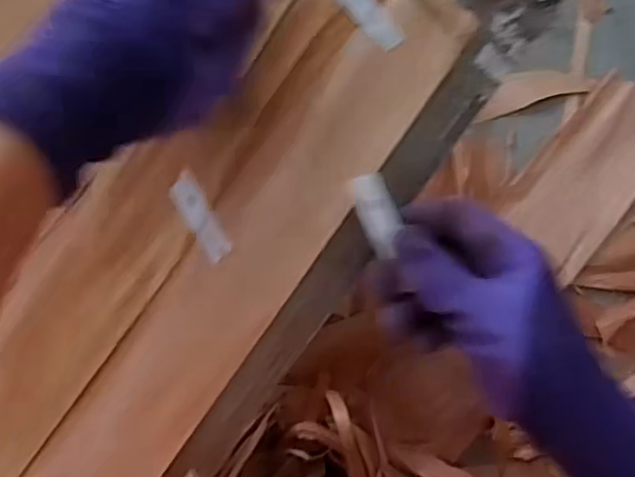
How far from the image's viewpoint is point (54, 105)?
0.688 feet

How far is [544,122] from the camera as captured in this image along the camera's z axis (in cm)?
123.3

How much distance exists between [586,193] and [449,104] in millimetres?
974

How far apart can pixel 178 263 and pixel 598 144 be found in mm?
1119

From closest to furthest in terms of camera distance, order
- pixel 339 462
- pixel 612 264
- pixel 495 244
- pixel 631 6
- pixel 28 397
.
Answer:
pixel 495 244
pixel 28 397
pixel 339 462
pixel 612 264
pixel 631 6

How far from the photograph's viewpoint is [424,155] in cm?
35.3

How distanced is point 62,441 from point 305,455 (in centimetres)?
83.2

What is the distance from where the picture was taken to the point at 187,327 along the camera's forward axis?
33.1 centimetres

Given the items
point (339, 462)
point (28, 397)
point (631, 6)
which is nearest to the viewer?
point (28, 397)

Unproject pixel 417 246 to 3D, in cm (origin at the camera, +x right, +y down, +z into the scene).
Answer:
(5.0, 0.4, 30.2)

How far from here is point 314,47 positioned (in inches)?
13.52

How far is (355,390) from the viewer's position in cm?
115.3

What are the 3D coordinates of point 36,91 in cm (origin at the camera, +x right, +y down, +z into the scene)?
(-9.7, -5.1, 20.9)

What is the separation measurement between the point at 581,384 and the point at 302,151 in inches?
7.35

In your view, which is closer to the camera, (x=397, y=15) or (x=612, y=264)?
(x=397, y=15)

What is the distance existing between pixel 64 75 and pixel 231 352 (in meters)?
0.175

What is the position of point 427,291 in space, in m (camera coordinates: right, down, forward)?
(0.054, 0.026, 0.295)

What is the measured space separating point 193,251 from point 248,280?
34 mm

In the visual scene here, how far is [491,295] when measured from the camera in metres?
0.275

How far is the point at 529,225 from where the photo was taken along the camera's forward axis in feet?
3.964

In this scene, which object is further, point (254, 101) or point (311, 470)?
point (311, 470)

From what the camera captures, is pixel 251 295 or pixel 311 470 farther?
pixel 311 470

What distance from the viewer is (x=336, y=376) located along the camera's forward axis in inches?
45.11
